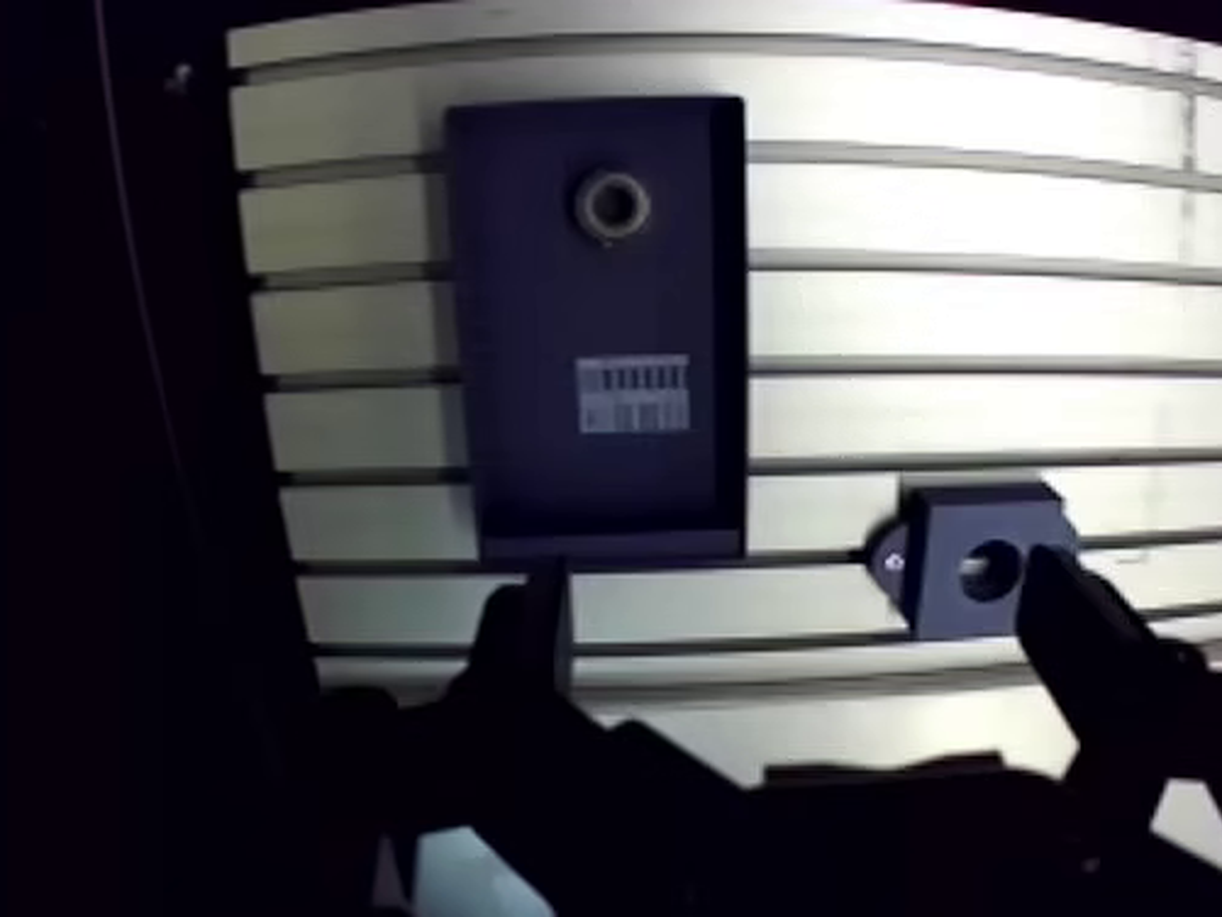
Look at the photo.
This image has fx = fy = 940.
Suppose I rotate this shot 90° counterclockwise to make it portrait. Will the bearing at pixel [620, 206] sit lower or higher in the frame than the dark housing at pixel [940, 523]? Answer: lower
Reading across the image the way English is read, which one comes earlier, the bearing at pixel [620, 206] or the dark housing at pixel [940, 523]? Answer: the bearing
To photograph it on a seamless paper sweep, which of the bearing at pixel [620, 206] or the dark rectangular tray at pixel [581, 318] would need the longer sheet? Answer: the dark rectangular tray
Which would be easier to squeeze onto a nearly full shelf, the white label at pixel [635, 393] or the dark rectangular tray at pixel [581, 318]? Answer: the white label
